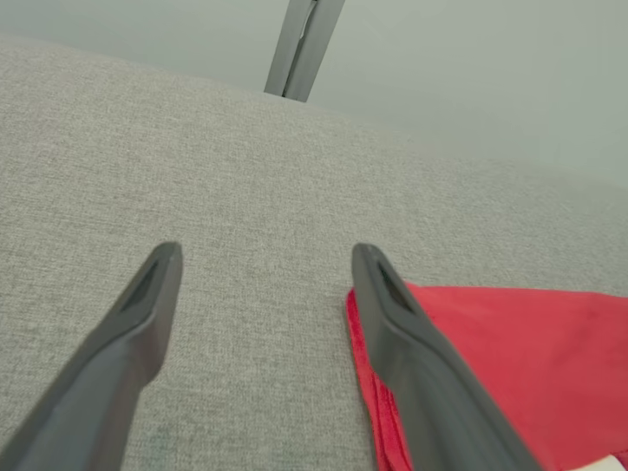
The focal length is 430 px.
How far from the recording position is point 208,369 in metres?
0.168

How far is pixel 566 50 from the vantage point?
2.492ft

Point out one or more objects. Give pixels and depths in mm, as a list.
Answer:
- garment (548,361): 225 mm

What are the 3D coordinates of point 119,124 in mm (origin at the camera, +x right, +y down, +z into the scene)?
(-128, -74, 264)

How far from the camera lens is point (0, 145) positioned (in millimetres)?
212

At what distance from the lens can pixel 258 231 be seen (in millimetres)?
235

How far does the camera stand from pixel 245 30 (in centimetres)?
62.4

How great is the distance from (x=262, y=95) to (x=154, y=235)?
22.9 centimetres

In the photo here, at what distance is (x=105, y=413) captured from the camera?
6.4cm

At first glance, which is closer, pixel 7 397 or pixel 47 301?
pixel 7 397

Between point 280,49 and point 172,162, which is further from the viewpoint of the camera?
point 280,49

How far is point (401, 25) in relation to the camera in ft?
2.211

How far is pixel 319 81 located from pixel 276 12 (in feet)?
0.440

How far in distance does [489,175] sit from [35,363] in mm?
389

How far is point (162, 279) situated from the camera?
87mm

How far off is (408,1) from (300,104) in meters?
0.368

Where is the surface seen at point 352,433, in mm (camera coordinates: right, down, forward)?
(16, 80, 173)
